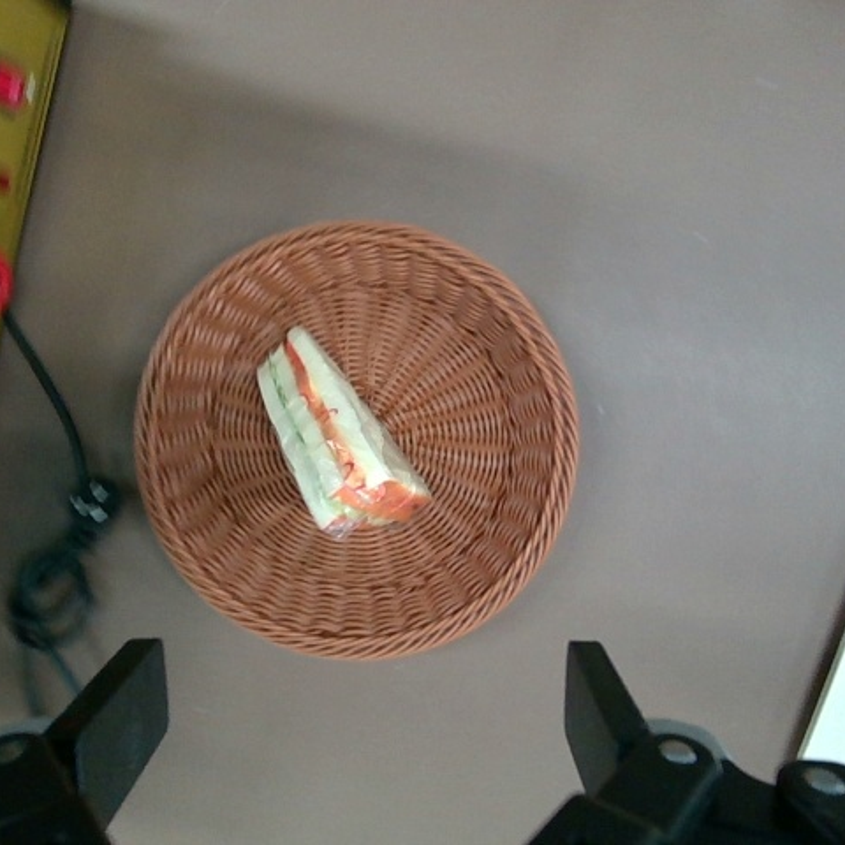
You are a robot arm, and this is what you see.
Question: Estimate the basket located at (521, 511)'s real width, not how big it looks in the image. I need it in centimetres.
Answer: about 29.1 cm

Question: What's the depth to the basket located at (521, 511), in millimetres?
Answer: about 470 mm

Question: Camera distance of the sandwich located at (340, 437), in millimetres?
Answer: about 394 mm

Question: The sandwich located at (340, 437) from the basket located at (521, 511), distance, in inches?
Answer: about 5.8 in

